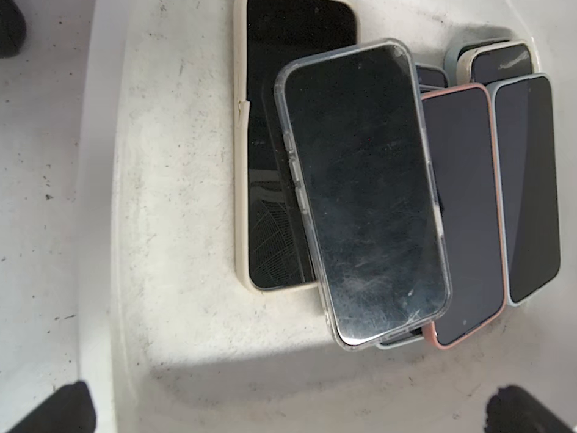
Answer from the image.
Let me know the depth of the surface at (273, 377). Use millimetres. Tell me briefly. In camera coordinates, the surface at (273, 377) has a depth of 243 mm.
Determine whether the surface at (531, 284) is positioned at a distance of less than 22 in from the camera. Yes
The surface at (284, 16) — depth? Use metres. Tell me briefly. In this image, the depth of the surface at (284, 16) is roughly 0.208 m.
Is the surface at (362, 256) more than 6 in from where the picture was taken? Yes
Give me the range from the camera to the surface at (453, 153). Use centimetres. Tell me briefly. From where the picture was taken, the surface at (453, 153) is about 26.6 cm away.
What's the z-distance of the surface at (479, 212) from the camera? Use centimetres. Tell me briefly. The surface at (479, 212) is at a depth of 28.1 cm.
